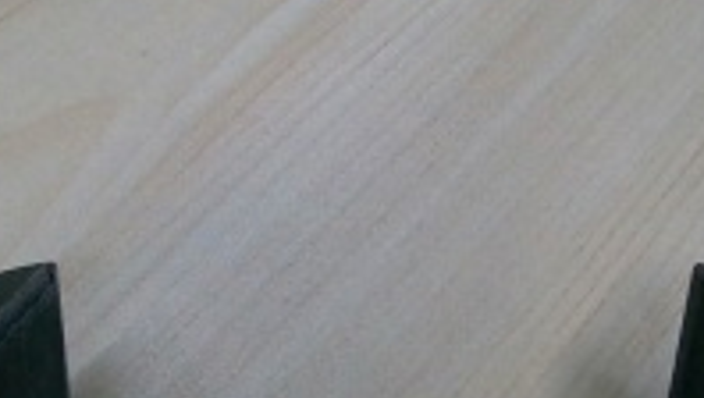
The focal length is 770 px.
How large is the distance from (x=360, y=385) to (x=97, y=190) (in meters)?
0.051

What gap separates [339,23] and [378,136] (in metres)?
0.026

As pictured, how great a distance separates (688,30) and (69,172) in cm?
11.1

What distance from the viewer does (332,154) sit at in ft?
0.407

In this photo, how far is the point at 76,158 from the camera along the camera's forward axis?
0.396 feet

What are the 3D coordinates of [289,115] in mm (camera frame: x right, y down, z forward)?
(-10, -13, 128)

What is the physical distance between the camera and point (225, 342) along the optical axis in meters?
0.106

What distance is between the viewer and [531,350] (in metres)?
0.108

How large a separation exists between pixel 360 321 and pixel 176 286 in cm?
2.7

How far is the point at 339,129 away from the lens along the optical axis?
127 millimetres

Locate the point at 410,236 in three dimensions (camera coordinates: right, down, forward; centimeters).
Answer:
(0.9, 0.6, 11.7)

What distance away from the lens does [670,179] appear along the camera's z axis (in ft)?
0.414

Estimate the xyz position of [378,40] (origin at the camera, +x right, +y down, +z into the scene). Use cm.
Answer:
(0.4, -2.7, 13.8)

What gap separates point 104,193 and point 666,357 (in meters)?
0.086

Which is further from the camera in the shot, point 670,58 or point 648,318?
point 670,58

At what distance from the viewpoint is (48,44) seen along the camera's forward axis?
5.25 inches

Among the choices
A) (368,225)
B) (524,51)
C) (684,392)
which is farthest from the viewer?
(524,51)

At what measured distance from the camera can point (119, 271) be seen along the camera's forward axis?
11.0 cm

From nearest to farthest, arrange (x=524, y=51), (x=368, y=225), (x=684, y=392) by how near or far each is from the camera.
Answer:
(x=684, y=392), (x=368, y=225), (x=524, y=51)

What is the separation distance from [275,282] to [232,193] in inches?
0.66

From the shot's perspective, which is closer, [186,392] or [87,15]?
[186,392]

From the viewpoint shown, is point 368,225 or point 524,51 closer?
point 368,225

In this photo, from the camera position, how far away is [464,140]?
12.7cm
